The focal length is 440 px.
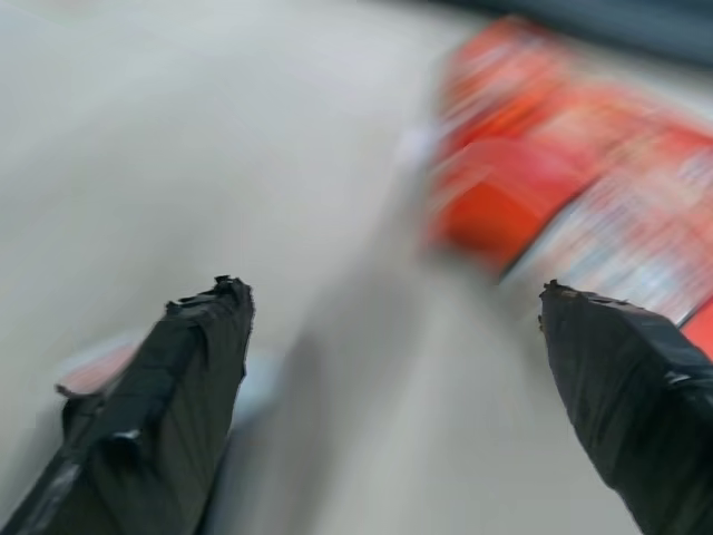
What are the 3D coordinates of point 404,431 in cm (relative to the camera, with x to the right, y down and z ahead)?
(1.4, 4.4, 11.6)

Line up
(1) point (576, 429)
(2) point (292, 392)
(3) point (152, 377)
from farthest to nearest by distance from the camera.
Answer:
(2) point (292, 392), (1) point (576, 429), (3) point (152, 377)

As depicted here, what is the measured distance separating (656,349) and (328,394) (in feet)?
0.256

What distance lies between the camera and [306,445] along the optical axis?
11.0 centimetres

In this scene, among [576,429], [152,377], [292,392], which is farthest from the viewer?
[292,392]

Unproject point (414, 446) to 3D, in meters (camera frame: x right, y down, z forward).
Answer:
(0.017, 0.047, 0.114)

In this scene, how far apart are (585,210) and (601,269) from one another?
0.94 inches

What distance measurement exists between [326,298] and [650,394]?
0.092m

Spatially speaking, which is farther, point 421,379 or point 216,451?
point 421,379

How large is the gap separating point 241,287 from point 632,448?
0.262 feet

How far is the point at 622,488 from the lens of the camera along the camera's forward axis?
7.0 centimetres

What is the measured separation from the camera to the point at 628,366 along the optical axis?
0.069 metres

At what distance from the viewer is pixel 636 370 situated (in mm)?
67

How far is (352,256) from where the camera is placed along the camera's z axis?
0.152 m

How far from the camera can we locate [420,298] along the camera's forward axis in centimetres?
14.6

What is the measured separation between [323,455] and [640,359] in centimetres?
7.4

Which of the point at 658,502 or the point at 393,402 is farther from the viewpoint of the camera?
the point at 393,402

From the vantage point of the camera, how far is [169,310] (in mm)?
80

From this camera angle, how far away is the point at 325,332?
0.131 m

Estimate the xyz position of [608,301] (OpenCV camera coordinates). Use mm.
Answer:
(49, 6, 82)

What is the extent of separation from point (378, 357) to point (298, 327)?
0.025 m

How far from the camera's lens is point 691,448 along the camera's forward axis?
5.8cm

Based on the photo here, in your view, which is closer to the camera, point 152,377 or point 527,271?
point 152,377
